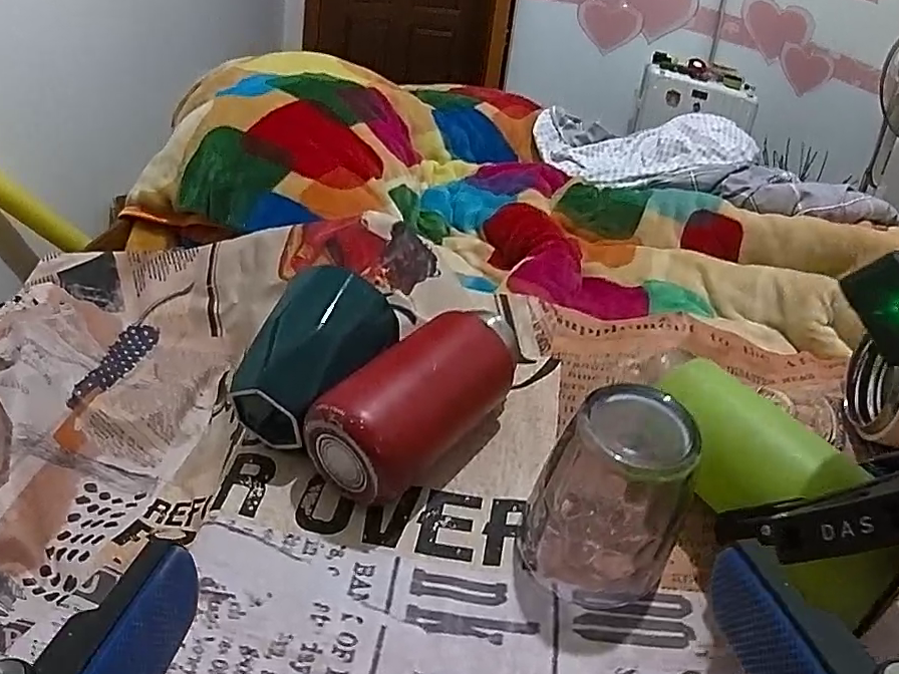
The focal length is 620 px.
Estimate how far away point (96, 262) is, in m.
0.64
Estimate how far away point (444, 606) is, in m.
0.26
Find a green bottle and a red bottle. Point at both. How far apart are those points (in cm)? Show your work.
Green bottle: pixel (762, 454), depth: about 25.2 cm
Red bottle: pixel (432, 387), depth: about 29.4 cm
Difference in the image plane: about 15.2 cm
Depth difference = 29.4 - 25.2 = 4.2 cm
Distance = sqrt(difference in the image plane^2 + depth difference^2) = sqrt(15.2^2 + 4.2^2) = 15.8 cm
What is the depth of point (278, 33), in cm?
243.0
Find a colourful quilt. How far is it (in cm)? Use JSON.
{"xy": [293, 138], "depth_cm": 69.1}
